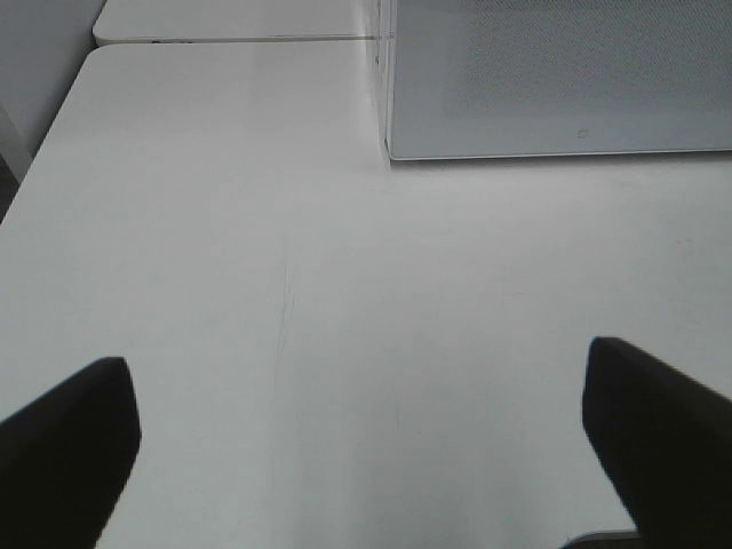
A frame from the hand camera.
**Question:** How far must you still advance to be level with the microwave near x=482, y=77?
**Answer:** about 39.9 centimetres

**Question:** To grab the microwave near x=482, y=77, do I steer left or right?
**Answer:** right

